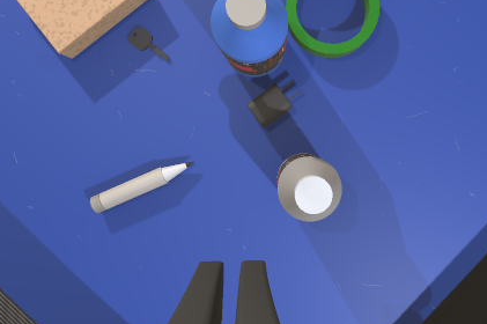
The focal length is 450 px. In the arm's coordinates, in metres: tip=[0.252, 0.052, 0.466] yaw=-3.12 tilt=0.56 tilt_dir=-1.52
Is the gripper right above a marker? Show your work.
Marker: at (135, 186)
Where the gripper would land: (264, 168)
Error right in the image ≈ -0.133 m
Error up in the image ≈ -0.016 m
Image right, in the arm's axes = (cos(yaw), sin(yaw)) = (cos(-3.12), sin(-3.12)) = (-1.000, -0.022)
Image up, in the arm's axes = (-sin(yaw), cos(yaw)) = (0.022, -1.000)
Move = error right · image right + error up · image up = -0.133 · (-1.000, -0.022) + (-0.016) · (0.022, -1.000) = (0.133, 0.019) m
Goal = tip + move = (0.252, 0.052) + (0.133, 0.019) = (0.385, 0.071) m
Distance to move = √(0.133² + 0.019²) = 0.134 m
Lined up (within 0.02 m)? 0.134 ≥ 0.02, so no
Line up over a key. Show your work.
Key: at (145, 42)
Where the gripper would land: (264, 168)
Error right in the image ≈ -0.126 m
Error up in the image ≈ 0.138 m
Image right, in the arm's axes = (cos(yaw), sin(yaw)) = (cos(-3.12), sin(-3.12)) = (-1.000, -0.022)
Image up, in the arm's axes = (-sin(yaw), cos(yaw)) = (0.022, -1.000)
Move = error right · image right + error up · image up = -0.126 · (-1.000, -0.022) + 0.138 · (0.022, -1.000) = (0.129, -0.135) m
Goal = tip + move = (0.252, 0.052) + (0.129, -0.135) = (0.381, -0.083) m
Distance to move = √(0.129² + (-0.135)²) = 0.187 m
Lined up before moving (within 0.02 m)? 0.187 ≥ 0.02, so no
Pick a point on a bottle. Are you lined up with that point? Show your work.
Bottle: at (308, 188)
Where the gripper would land: (264, 168)
Error right in the image ≈ 0.038 m
Error up in the image ≈ -0.007 m
Image right, in the arm's axes = (cos(yaw), sin(yaw)) = (cos(-3.12), sin(-3.12)) = (-1.000, -0.022)
Image up, in the arm's axes = (-sin(yaw), cos(yaw)) = (0.022, -1.000)
Move = error right · image right + error up · image up = 0.038 · (-1.000, -0.022) + (-0.007) · (0.022, -1.000) = (-0.038, 0.006) m
Goal = tip + move = (0.252, 0.052) + (-0.038, 0.006) = (0.214, 0.058) m
Distance to move = √((-0.038)² + 0.006²) = 0.038 m
Lined up (within 0.02 m)? 0.038 ≥ 0.02, so no
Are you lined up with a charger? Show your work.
Charger: at (271, 104)
Where the gripper would land: (264, 168)
Error right in the image ≈ 0.009 m
Error up in the image ≈ 0.067 m
Image right, in the arm's axes = (cos(yaw), sin(yaw)) = (cos(-3.12), sin(-3.12)) = (-1.000, -0.022)
Image up, in the arm's axes = (-sin(yaw), cos(yaw)) = (0.022, -1.000)
Move = error right · image right + error up · image up = 0.009 · (-1.000, -0.022) + 0.067 · (0.022, -1.000) = (-0.008, -0.067) m
Goal = tip + move = (0.252, 0.052) + (-0.008, -0.067) = (0.244, -0.015) m
Distance to move = √((-0.008)² + (-0.067)²) = 0.067 m
Lined up (within 0.02 m)? 0.067 ≥ 0.02, so no
